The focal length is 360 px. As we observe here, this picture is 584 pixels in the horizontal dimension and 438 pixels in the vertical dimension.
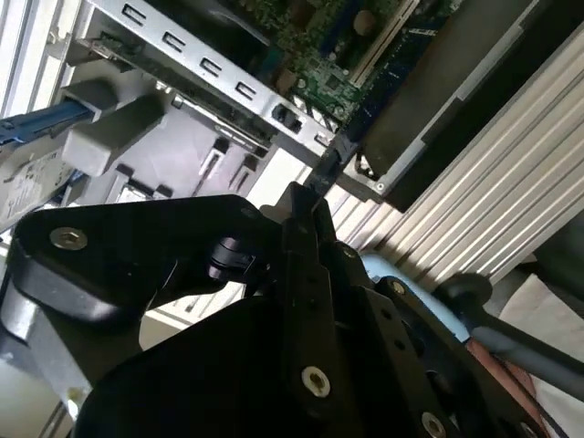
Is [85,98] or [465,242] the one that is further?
[465,242]

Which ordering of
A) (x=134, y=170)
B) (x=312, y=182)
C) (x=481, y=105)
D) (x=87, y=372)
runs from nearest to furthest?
(x=87, y=372) → (x=312, y=182) → (x=481, y=105) → (x=134, y=170)

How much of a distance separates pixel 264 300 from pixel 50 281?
44 mm

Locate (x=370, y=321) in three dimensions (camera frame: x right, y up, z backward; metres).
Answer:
(0.019, -0.024, -0.084)

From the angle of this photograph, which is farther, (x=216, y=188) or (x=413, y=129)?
(x=216, y=188)

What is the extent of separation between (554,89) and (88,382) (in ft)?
1.52

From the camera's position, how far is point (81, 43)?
25.0 centimetres

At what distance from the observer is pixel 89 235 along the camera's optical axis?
7.7 centimetres

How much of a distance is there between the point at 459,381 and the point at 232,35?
203 mm

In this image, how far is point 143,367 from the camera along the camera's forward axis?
0.06 meters

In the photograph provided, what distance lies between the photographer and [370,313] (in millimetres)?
86

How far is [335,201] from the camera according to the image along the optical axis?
430mm

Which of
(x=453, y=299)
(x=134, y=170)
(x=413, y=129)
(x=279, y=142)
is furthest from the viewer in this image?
(x=453, y=299)

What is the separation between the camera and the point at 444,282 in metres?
0.49

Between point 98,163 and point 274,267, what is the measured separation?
20.6cm

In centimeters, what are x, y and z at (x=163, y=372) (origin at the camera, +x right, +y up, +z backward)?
(-2.2, -2.6, -6.1)

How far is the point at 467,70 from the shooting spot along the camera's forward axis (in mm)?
215

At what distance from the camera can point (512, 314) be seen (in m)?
0.69

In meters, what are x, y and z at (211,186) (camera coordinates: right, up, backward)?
(-0.091, 0.036, -0.408)

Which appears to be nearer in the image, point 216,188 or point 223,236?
point 223,236

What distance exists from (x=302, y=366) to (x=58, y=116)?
1.073 feet

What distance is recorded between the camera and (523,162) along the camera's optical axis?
40.8 centimetres

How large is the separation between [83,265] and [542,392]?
2.460 ft
